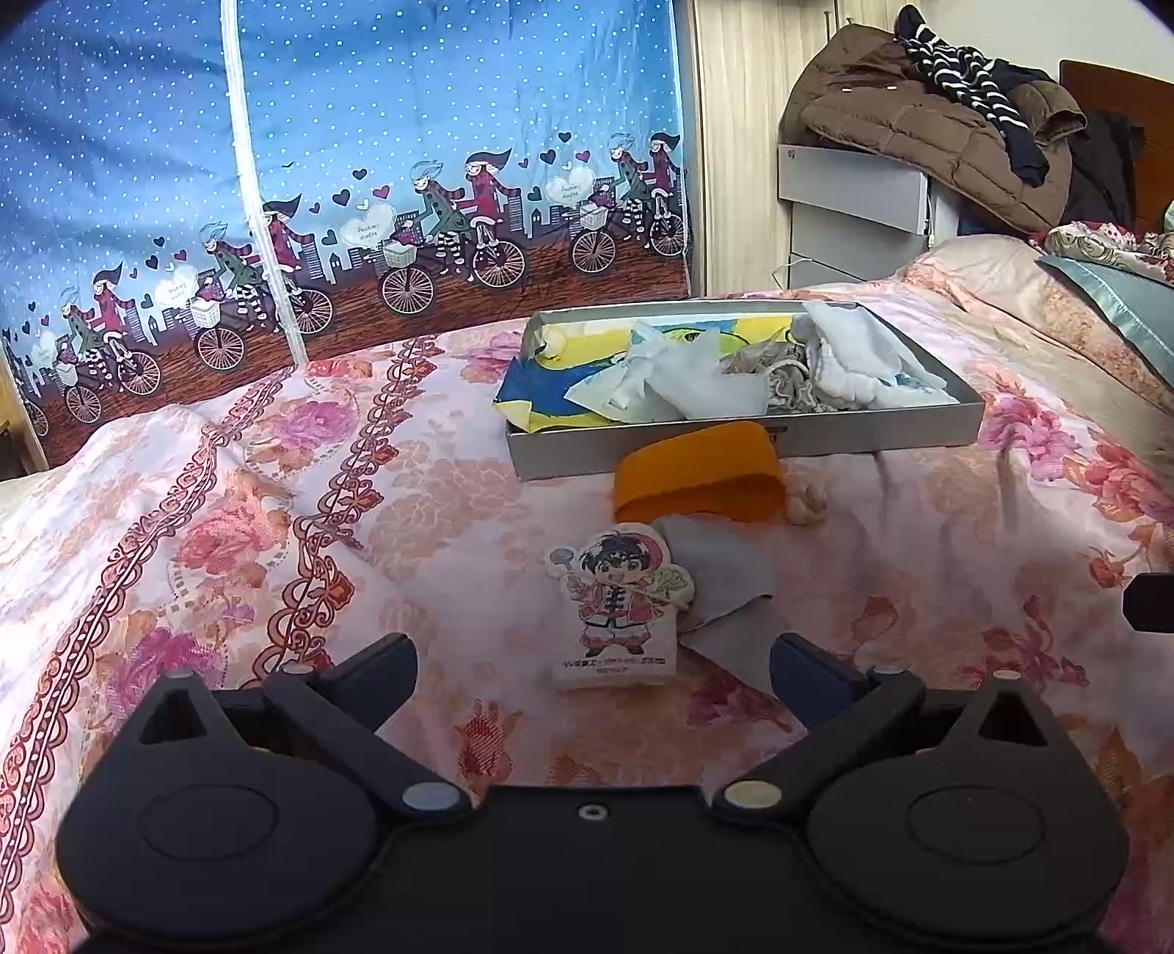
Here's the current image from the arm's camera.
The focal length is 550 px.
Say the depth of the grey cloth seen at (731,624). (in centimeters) 24.3
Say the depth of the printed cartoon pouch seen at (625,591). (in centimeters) 26.2
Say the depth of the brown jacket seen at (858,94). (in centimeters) 73.4
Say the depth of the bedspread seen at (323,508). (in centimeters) 34.1
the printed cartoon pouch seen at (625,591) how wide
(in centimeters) 5.9
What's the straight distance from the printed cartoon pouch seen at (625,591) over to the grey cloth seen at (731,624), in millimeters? 53
